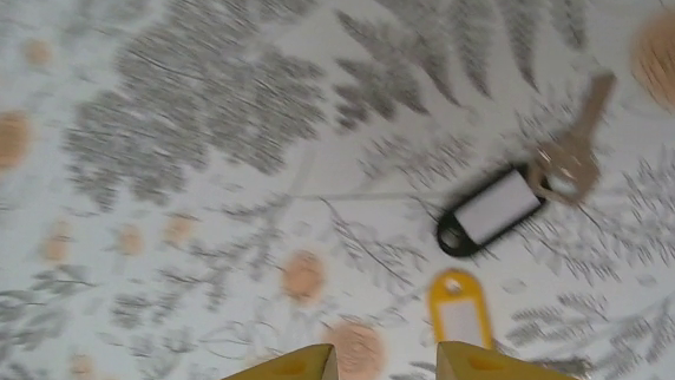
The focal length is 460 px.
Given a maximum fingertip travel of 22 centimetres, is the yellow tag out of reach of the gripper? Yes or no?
no
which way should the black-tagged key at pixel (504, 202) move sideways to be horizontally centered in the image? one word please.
left
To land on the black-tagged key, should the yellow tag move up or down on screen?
up
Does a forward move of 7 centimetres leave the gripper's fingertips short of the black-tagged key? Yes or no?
yes
